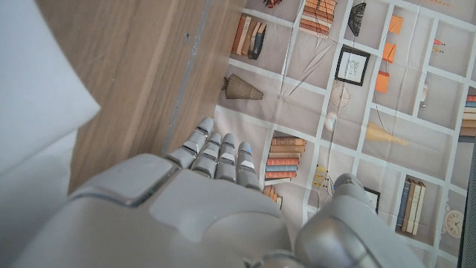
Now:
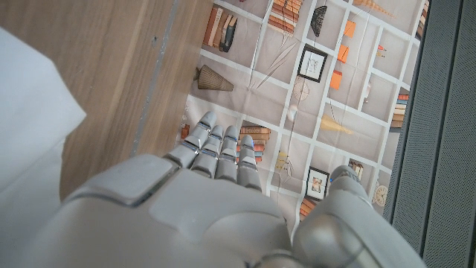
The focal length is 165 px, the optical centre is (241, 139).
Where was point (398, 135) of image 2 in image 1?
[471, 146]
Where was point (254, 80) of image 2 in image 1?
[286, 87]
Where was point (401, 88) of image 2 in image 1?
[470, 87]
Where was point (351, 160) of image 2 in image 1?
[408, 177]
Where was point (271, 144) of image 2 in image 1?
[307, 157]
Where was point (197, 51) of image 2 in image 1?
[225, 61]
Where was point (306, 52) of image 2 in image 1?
[344, 53]
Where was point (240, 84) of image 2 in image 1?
[270, 92]
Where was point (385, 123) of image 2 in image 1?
[452, 132]
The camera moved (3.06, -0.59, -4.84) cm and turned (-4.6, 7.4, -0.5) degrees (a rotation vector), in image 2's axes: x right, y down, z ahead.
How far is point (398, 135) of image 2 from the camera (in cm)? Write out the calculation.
In image 1: (471, 146)
Lens distortion: small
Without the rotation = (471, 146) rotated by (4.6, -7.4, 0.5) degrees = (418, 134)
Parallax in x = 418 - 398 = 20 px
Pixels from centre = 418 - 241 = 177 px
Depth = (focal length * move right - pixels from centre * move ahead) / parallax = (165 * 3.06 - 177 * (-4.84)) / 20 = (504.9 - (-856.68)) / 20 = 1361.58 / 20 = 68.1 cm
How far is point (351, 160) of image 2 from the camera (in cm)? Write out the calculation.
In image 1: (408, 177)
Lens distortion: small
Without the rotation = (408, 177) rotated by (4.6, -7.4, 0.5) degrees = (368, 161)
Parallax in x = 368 - 351 = 17 px
Pixels from centre = 368 - 241 = 127 px
Depth = (focal length * move right - pixels from centre * move ahead) / parallax = (165 * 3.06 - 127 * (-4.84)) / 17 = (504.9 - (-614.68)) / 17 = 1119.58 / 17 = 65.9 cm
